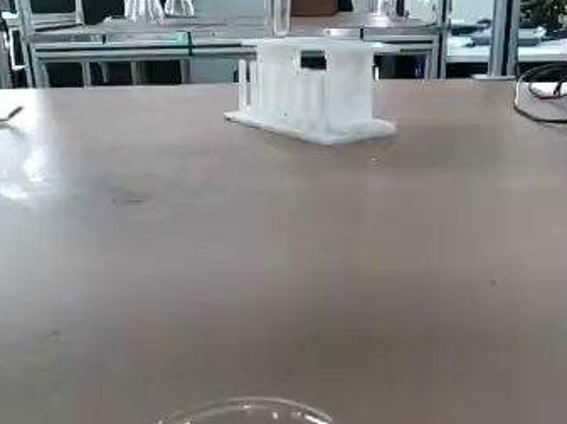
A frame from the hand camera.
[request] Where along the depth axis is point x=143, y=291, counting from the camera?
[reply] 341mm
[request] Depth of point x=325, y=118 from the viewer?
[reply] 697mm
[request] From the camera, how far is point x=32, y=74?
[reply] 1898mm
